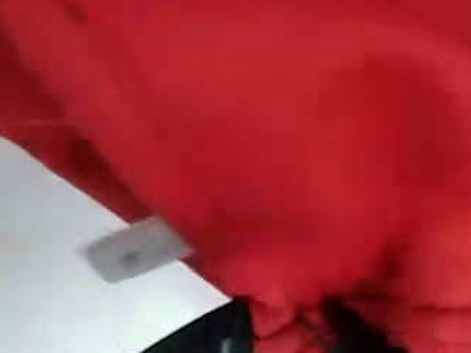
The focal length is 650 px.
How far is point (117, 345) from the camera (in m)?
0.14
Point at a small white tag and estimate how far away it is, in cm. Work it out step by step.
Location: (143, 247)
Edges: (128, 227), (146, 273)
Apparent span = √((146 - 128)² + (273 - 227)²) = 49 px
True span ≈ 1.0 cm
Distance = focal length × true span / apparent span = 650 × 1.0 / 49 = 13.3 cm
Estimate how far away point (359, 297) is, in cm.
13.7
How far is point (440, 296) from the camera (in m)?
0.13
